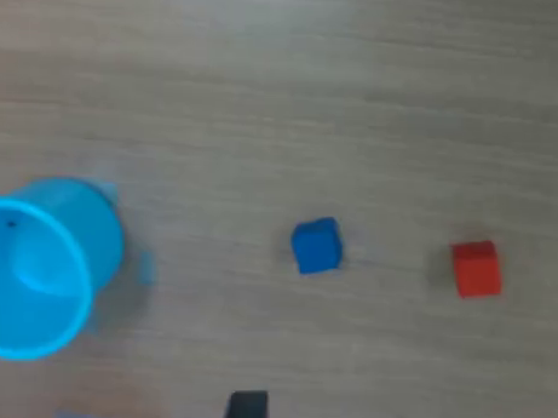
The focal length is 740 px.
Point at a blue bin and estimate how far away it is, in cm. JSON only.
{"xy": [18, 264], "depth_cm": 49.9}
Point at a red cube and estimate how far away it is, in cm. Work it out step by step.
Position in the image: (477, 267)
Endpoints: (474, 243), (479, 297)
Apparent size = sqrt((479 - 474)**2 + (297 - 243)**2) = 54 px
Actual size ~ 3.4 cm
Distance from the camera = focal length * actual size / apparent size = 740 * 3.4 / 54 = 46.6 cm
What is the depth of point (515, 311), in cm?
48.0
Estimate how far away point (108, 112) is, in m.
0.477
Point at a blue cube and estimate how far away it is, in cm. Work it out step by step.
Position in the image: (317, 247)
Endpoints: (312, 220), (323, 271)
Apparent size = sqrt((323 - 312)**2 + (271 - 220)**2) = 52 px
Actual size ~ 3.4 cm
Distance from the camera = focal length * actual size / apparent size = 740 * 3.4 / 52 = 48.4 cm
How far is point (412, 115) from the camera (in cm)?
45.8
